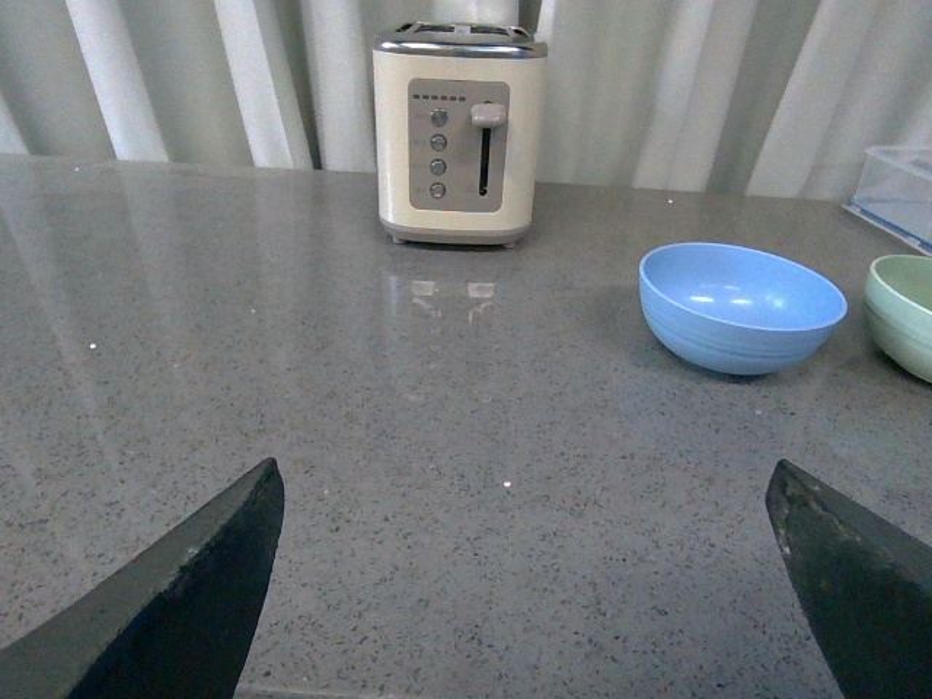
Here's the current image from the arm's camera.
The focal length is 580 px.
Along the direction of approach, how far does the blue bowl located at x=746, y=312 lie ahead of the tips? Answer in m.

0.340

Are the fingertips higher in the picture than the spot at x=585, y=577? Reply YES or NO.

YES

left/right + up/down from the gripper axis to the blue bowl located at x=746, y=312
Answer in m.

right: 0.216, down: 0.130

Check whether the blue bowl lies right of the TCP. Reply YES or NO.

YES

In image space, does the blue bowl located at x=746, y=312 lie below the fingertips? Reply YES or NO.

NO

